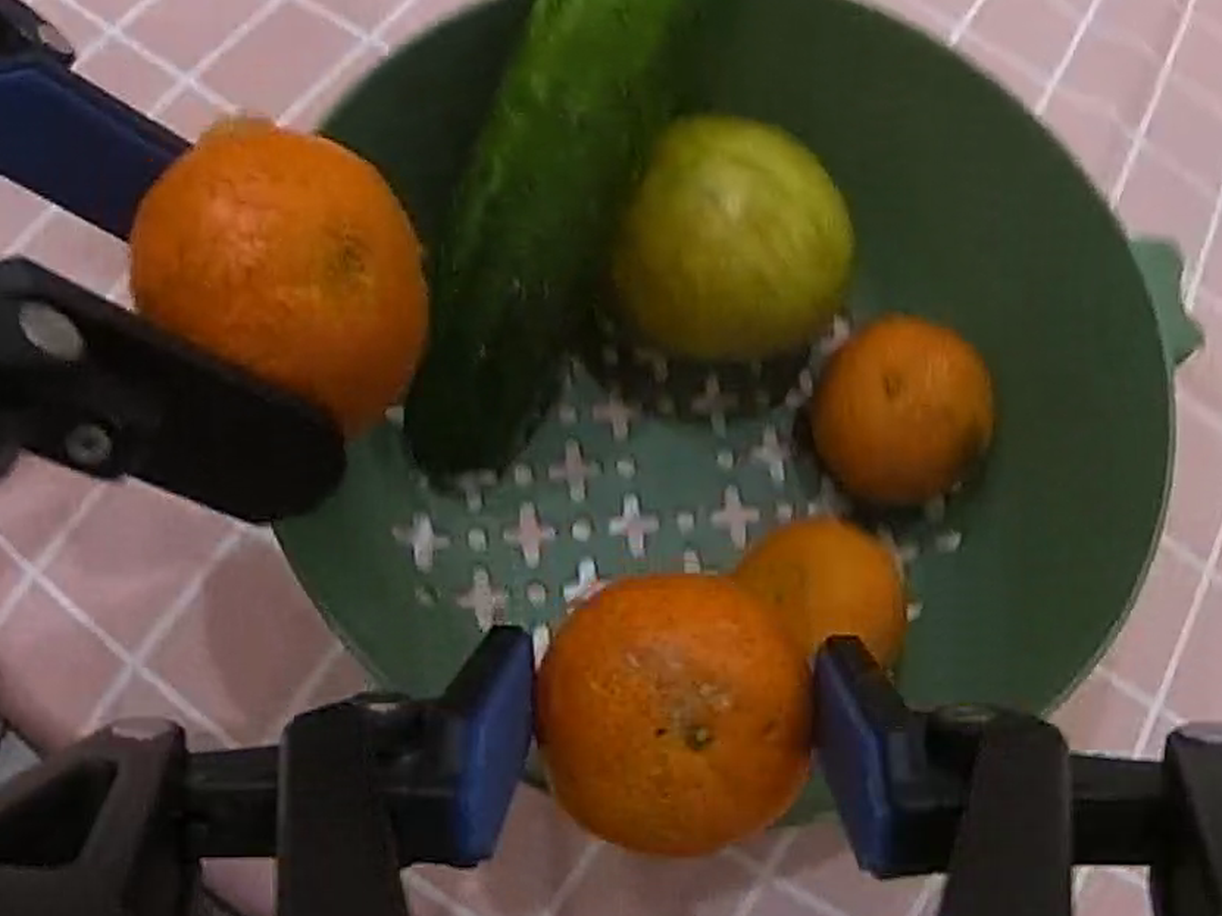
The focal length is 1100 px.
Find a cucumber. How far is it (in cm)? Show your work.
Pixel: (578, 159)
Endpoints: (484, 121), (636, 188)
Apparent span = √((636 - 484)² + (188 - 121)²) = 166 px
True span ≈ 3.6 cm
Distance = focal length · true span / apparent span = 1100 · 3.6 / 166 = 23.9 cm
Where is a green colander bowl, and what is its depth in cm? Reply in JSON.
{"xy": [1075, 290], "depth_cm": 25.1}
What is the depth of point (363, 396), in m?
0.140
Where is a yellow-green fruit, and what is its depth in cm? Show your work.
Pixel: (730, 255)
Endpoints: (700, 365), (774, 126)
Apparent span = √((774 - 700)² + (365 - 126)²) = 250 px
True span ≈ 6.1 cm
Distance = focal length · true span / apparent span = 1100 · 6.1 / 250 = 26.8 cm
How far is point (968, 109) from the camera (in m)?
0.258
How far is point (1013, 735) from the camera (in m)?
0.096
